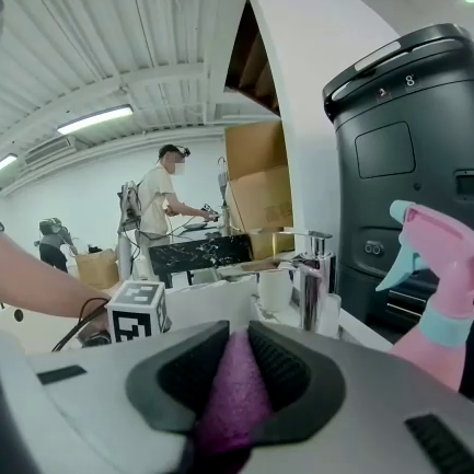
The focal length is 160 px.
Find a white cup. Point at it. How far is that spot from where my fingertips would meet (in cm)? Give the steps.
Where the fingertips would meet: at (228, 316), depth ≈ 10.7 cm
White cup: at (275, 287), depth ≈ 29.6 cm
Ahead = object depth - fingertip depth = 29.6 - 10.7 = 18.9 cm
Right of the fingertips ≈ 7.5 cm
Down from the fingertips ≈ 3.7 cm
Distance = √(ahead² + right² + down²) = √(18.9² + 7.5² + 3.7²) = 20.7 cm
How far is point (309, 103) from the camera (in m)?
0.597
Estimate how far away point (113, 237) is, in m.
2.910
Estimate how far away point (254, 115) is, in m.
2.568
